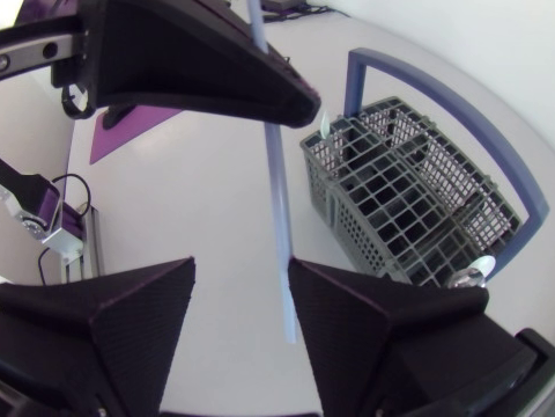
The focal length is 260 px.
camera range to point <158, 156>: 48.3cm
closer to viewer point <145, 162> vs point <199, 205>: point <199, 205>
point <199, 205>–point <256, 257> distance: 13.1cm
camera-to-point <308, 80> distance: 52.5cm
